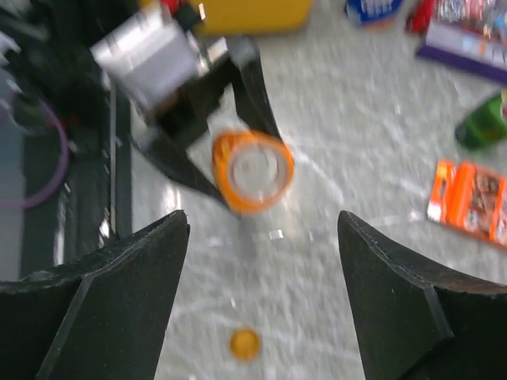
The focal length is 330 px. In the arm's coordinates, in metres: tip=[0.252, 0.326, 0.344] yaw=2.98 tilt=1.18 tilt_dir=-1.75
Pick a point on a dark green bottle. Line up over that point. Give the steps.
Dark green bottle: pixel (504, 115)
Spot straight below the gripper: (259, 261)
Error right in the picture ≈ 0.322 m
Error up in the picture ≈ 0.185 m
Picture right, in the arm's axes = (cos(yaw), sin(yaw)) = (cos(2.98), sin(2.98)) = (-0.987, 0.161)
Picture up, in the arm's axes = (-sin(yaw), cos(yaw)) = (-0.161, -0.987)
Move = error right × picture right + error up × picture up = 0.322 × (-0.987, 0.161) + 0.185 × (-0.161, -0.987) = (-0.348, -0.131) m
Target = tip + move = (0.252, 0.326) + (-0.348, -0.131) = (-0.096, 0.195) m
Length of the move = √((-0.348)² + (-0.131)²) = 0.372 m
Lined up to begin with (within 0.02 m)? 0.372 ≥ 0.02, so no
